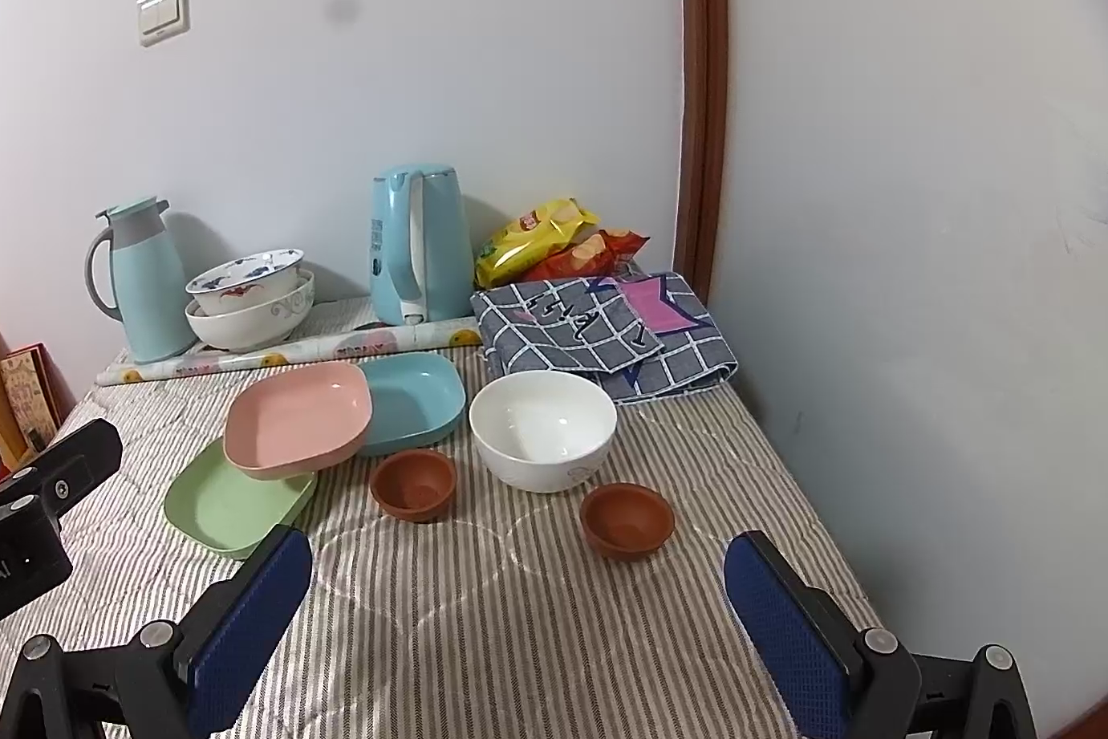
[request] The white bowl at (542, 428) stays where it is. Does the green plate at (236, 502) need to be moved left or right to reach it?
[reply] right
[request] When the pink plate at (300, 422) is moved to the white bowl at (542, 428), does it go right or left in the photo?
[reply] right
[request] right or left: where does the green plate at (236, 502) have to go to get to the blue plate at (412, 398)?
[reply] right
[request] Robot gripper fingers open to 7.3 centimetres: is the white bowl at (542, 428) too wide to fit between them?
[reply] yes
